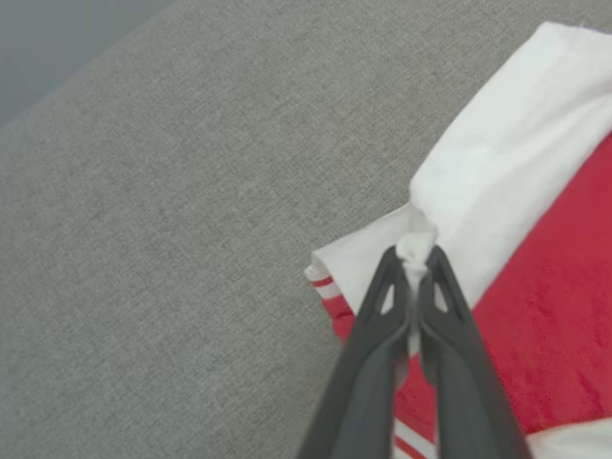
deeper of the spot at pixel (181, 82) and the spot at pixel (378, 176): the spot at pixel (181, 82)
the spot at pixel (21, 326)-the spot at pixel (425, 122) closer to camera: the spot at pixel (425, 122)
distance camera to the spot at pixel (28, 305): 22.8 centimeters
lens-to-spot at pixel (547, 326) distance: 15.8 centimeters
